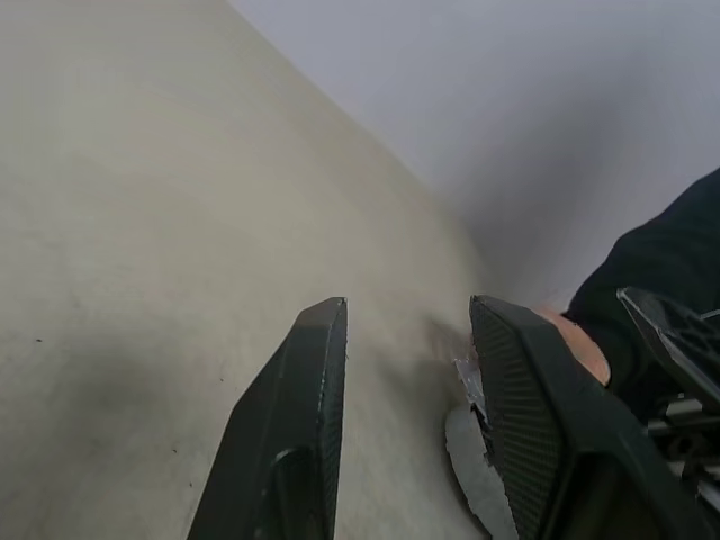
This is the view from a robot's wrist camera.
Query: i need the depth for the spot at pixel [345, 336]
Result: roughly 9.9 cm
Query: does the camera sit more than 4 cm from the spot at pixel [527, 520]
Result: yes
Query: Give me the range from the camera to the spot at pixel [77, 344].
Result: roughly 12.8 cm
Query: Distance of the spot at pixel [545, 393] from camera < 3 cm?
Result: no
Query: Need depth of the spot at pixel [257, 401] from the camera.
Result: roughly 6.8 cm
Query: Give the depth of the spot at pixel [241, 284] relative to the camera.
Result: roughly 20.3 cm
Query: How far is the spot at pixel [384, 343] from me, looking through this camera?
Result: roughly 27.3 cm
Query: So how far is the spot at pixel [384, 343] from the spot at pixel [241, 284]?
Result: roughly 10.6 cm
